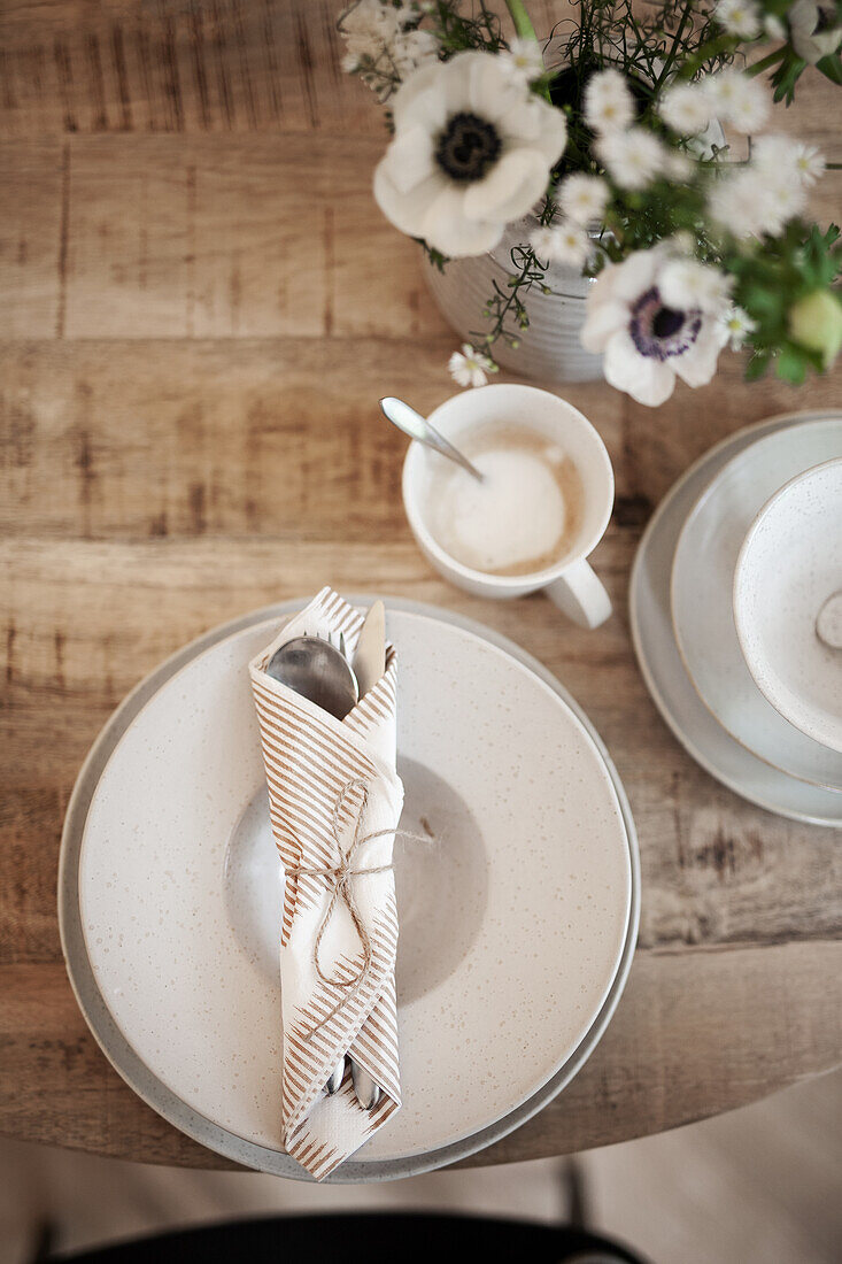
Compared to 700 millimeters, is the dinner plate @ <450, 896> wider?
Nope.
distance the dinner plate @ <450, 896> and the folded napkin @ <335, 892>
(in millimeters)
73 millimeters.
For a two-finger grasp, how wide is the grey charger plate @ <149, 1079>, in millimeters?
281 millimeters.
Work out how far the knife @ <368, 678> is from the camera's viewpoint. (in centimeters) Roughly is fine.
54 centimeters.
